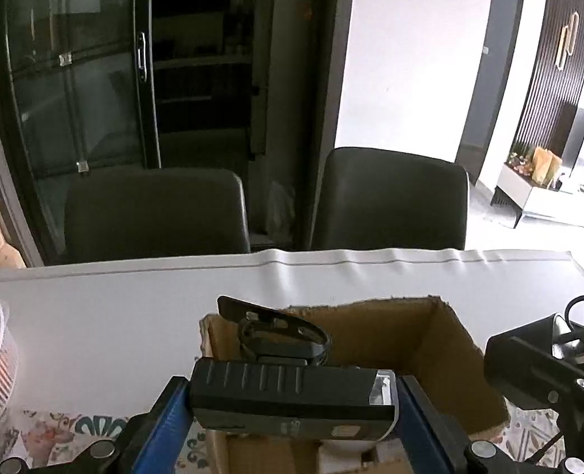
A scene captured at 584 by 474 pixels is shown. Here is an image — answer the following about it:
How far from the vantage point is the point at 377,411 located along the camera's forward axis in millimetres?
98

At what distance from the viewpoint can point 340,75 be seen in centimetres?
119.6

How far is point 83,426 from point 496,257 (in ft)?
2.606

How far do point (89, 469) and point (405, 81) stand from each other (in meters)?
1.460

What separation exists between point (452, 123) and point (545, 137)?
1.695 metres

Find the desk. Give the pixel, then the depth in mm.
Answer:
[116, 316], 455 mm

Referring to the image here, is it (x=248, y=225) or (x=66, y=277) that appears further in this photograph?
(x=248, y=225)

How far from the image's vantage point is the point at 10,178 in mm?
1219

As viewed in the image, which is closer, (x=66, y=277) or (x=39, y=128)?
(x=66, y=277)

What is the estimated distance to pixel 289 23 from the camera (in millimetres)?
1243

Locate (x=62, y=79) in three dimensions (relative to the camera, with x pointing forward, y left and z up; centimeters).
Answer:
(109.4, 93.3, 70.4)

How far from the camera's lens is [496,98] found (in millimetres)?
2407

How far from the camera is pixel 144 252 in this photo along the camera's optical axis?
596 mm

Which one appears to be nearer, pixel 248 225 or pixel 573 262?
pixel 573 262

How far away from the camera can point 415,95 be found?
1283mm

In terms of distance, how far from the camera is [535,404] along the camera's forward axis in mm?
101

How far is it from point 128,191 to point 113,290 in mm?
187

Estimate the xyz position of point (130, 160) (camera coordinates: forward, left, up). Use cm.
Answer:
(137.9, 70.1, 35.7)
